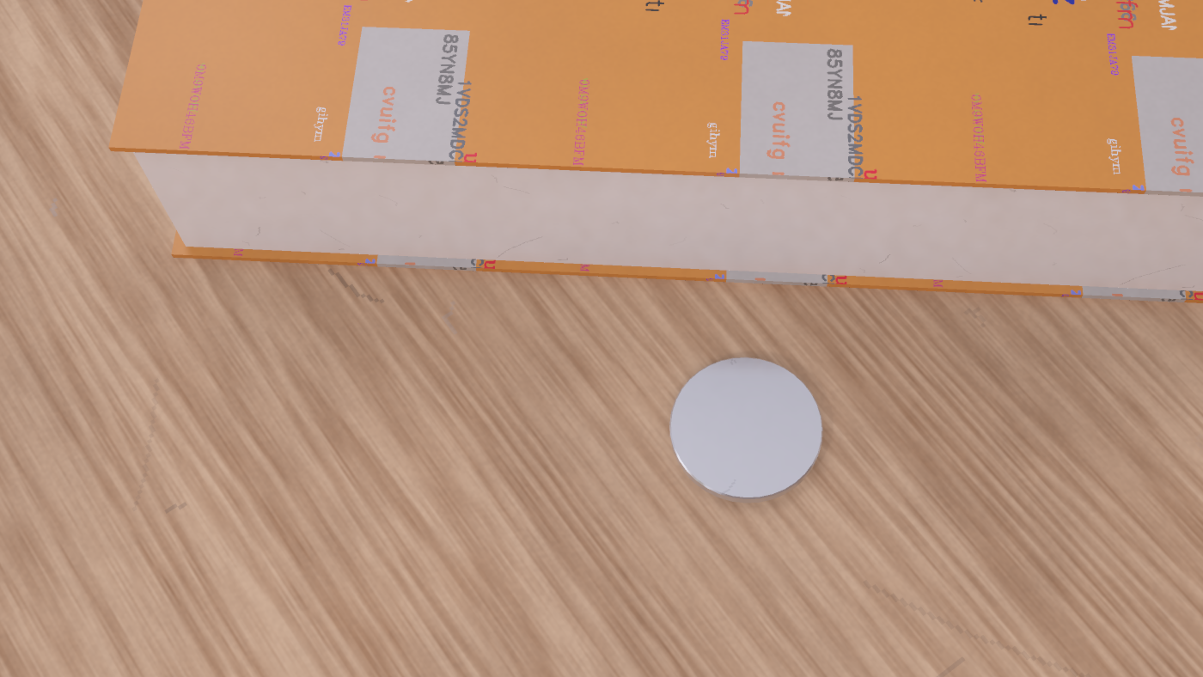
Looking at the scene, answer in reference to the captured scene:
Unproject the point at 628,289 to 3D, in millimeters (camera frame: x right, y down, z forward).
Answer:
(4, -7, 226)

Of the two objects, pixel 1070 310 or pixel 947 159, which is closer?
pixel 947 159

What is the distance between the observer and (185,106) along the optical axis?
20.4 centimetres

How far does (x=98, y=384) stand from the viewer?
22.1 centimetres

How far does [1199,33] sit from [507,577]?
0.122 m

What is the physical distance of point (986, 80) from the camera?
0.667 feet

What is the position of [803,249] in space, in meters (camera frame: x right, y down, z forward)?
(0.030, -0.013, 0.219)

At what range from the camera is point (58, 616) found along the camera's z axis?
20.6cm

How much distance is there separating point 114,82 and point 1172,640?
183 millimetres

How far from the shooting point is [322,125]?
20.2cm

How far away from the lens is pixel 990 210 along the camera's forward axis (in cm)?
20.6

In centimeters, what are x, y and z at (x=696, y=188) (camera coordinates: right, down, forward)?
(1.3, -2.1, 20.5)

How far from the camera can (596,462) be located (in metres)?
0.214

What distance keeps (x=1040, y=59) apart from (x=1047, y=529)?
0.065m

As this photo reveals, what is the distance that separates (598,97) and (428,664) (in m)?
0.081

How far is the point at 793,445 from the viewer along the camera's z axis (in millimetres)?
213

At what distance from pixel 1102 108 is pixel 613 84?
66mm

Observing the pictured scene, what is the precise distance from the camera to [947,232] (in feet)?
0.694

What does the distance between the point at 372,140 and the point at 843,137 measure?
63mm
